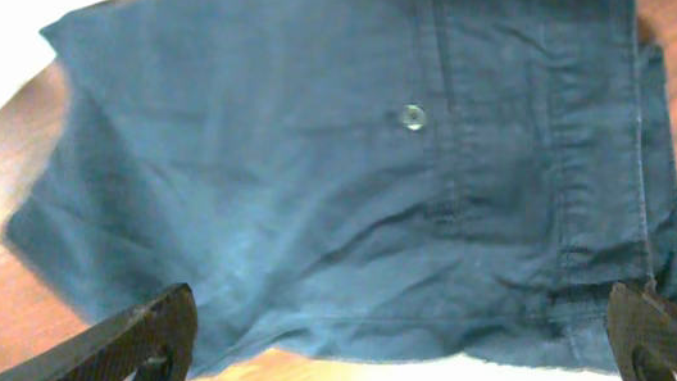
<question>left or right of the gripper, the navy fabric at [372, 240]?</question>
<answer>Left.</answer>
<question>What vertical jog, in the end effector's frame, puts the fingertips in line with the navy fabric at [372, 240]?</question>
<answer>Down: 0.078 meters.</answer>
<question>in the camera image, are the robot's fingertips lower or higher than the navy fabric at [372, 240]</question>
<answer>Lower.</answer>
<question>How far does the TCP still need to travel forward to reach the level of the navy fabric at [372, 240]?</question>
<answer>Approx. 0.141 meters.</answer>
